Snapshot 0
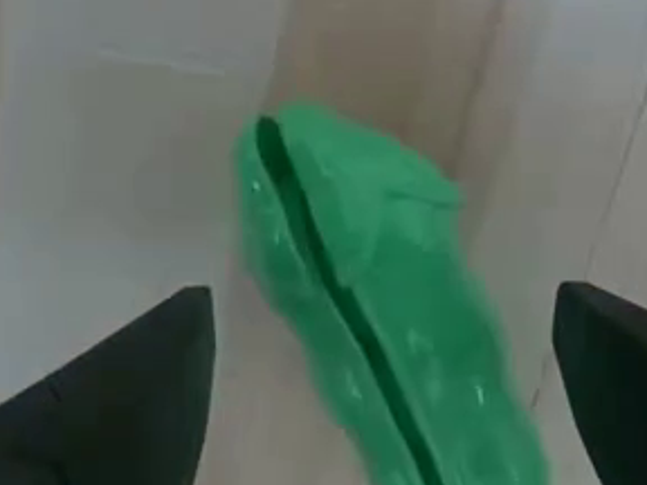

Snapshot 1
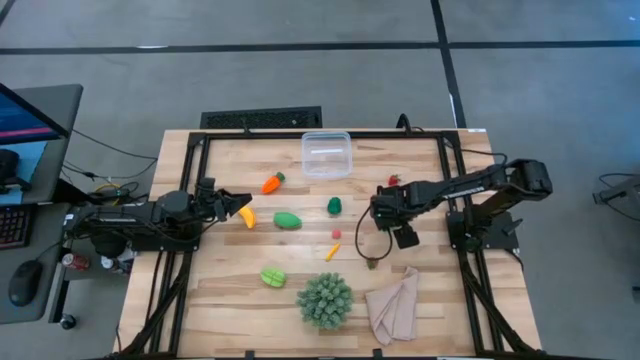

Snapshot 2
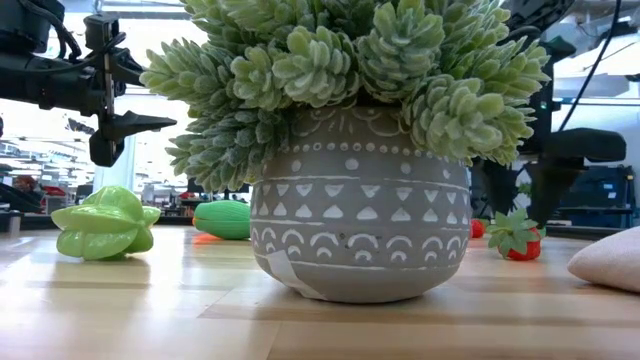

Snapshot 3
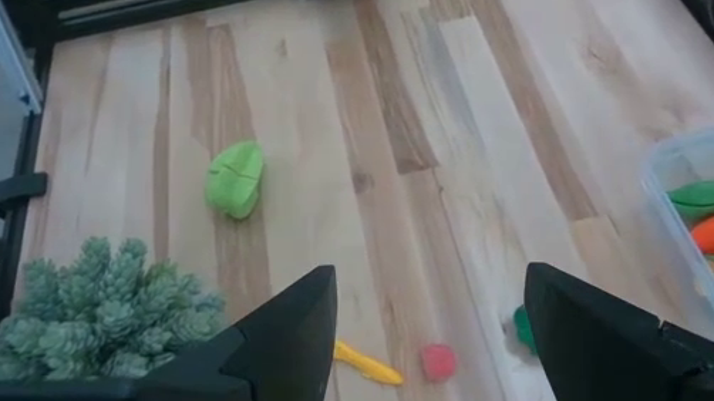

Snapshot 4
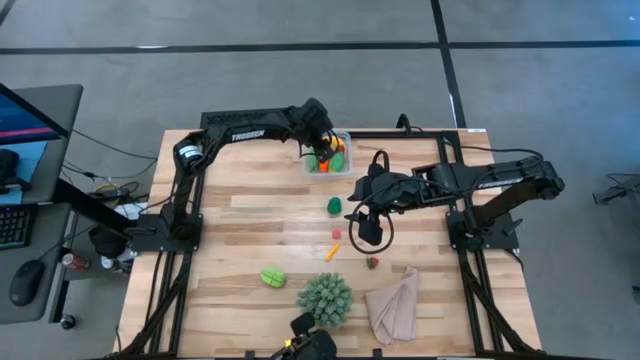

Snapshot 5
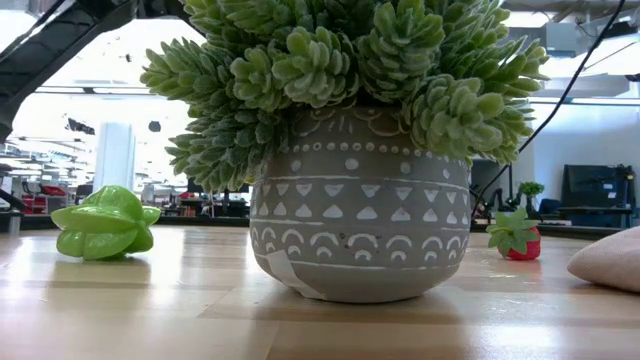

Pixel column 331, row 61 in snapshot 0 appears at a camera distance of twelve centimetres.
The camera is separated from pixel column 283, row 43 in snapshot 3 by fifty-four centimetres.
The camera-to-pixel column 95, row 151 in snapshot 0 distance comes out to twelve centimetres.
